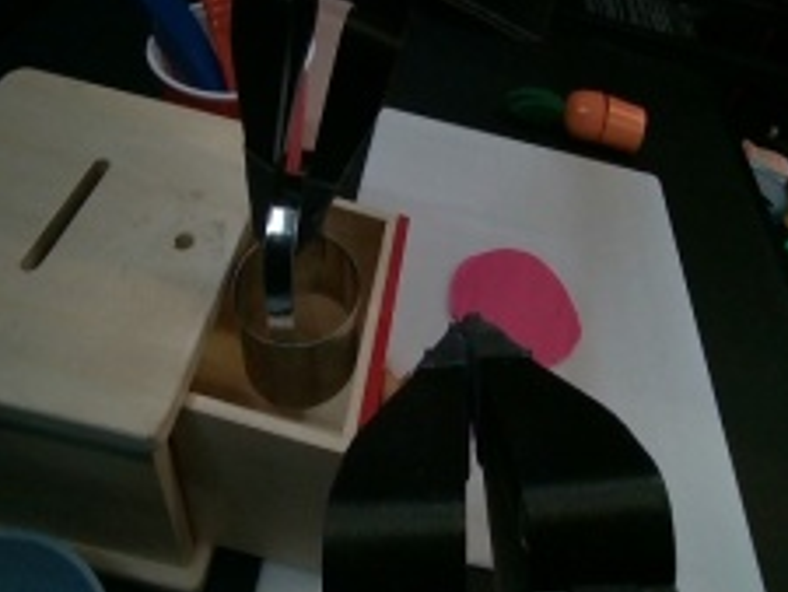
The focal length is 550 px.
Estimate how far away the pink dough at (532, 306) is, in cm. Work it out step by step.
Real span ≈ 7.9 cm
Edges: (460, 269), (578, 330)
Span in pixels = √((578 - 460)² + (330 - 269)²) = 133 px
Distance = focal length · real span / span in pixels = 550 · 7.9 / 133 = 32.7 cm
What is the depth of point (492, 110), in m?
0.47
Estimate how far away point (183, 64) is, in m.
0.30
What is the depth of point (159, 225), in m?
0.22
